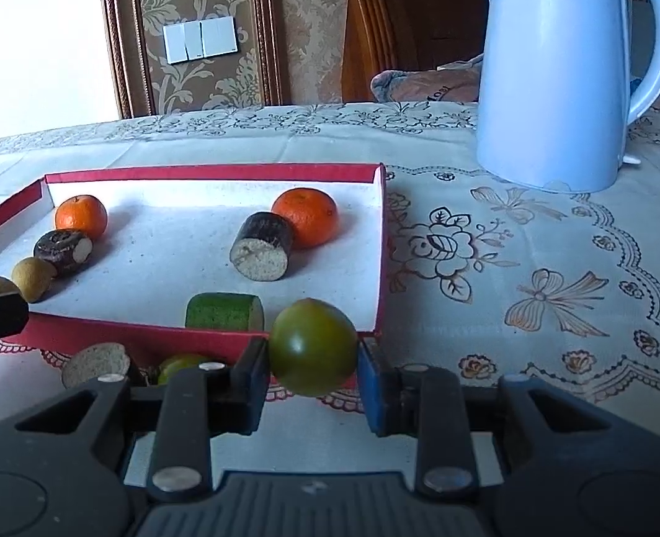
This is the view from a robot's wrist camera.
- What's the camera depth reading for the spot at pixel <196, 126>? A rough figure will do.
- Around 60 cm.
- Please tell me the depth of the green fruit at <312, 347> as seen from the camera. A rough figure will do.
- 13 cm.
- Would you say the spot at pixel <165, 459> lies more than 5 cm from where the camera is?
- yes
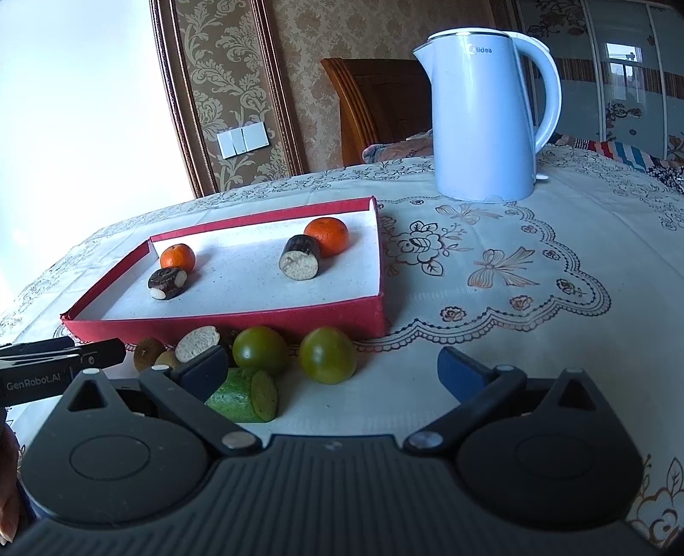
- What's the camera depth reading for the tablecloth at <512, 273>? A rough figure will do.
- Around 23 cm.
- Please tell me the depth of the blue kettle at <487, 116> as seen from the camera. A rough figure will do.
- 33 cm.
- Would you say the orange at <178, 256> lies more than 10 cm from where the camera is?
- yes
